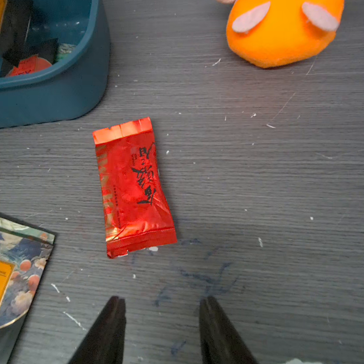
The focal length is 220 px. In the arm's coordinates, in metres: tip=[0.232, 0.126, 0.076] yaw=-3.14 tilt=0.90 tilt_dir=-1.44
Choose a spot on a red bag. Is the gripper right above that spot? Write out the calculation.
Red bag: pixel (133, 186)
Spot straight below the gripper: (183, 298)
Offset right in the picture ≈ -0.038 m
Offset up in the picture ≈ 0.075 m
Picture right, in the arm's axes = (cos(yaw), sin(yaw)) = (cos(-3.14), sin(-3.14)) = (-1.000, -0.002)
Picture up, in the arm's axes = (-sin(yaw), cos(yaw)) = (0.002, -1.000)
Move = offset right · picture right + offset up · picture up = -0.038 · (-1.000, -0.002) + 0.075 · (0.002, -1.000) = (0.038, -0.075) m
Target = tip + move = (0.232, 0.126) + (0.038, -0.075) = (0.270, 0.051) m
Distance to move = √(0.038² + (-0.075)²) = 0.084 m
Lined up (within 0.02 m)? 0.084 ≥ 0.02, so no
